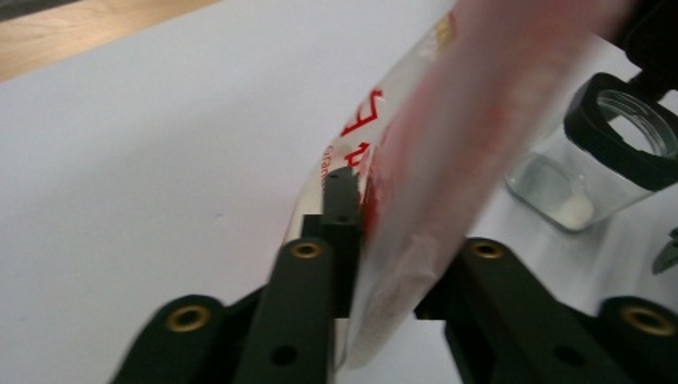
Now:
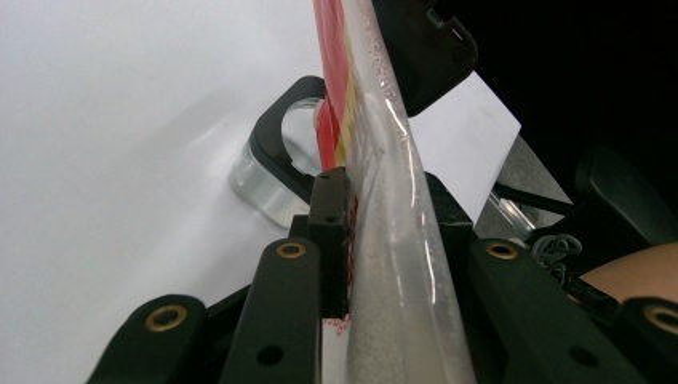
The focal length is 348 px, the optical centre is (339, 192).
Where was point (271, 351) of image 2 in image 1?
on the gripper
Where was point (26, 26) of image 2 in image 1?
[337, 70]
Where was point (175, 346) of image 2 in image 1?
on the gripper
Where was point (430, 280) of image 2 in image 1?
moved
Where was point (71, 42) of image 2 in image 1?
[364, 79]
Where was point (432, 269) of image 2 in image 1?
moved
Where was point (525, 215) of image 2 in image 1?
out of view
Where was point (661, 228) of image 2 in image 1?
out of view
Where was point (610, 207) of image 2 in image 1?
out of view
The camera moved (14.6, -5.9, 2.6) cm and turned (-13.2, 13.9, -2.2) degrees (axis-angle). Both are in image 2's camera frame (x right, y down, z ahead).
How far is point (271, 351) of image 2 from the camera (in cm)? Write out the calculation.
In image 1: it moves with the camera, so can't triangulate
Depth ≈ 5.3 cm
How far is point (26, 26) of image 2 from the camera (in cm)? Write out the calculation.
In image 1: (337, 70)
Lens distortion: small
With the camera's turn undone = (337, 70) rotated by (13.2, -13.9, 2.2) degrees = (252, -38)
Disparity in x = 252 - 26 = 226 px
Pixels from centre = 252 - 339 = -87 px
Depth = (focal length · move right - pixels from centre · move ahead) / disparity = (348 · 14.6 - (-87) · 2.6) / 226 = (5080.8 - (-226.2)) / 226 = 5307 / 226 = 23.5 cm
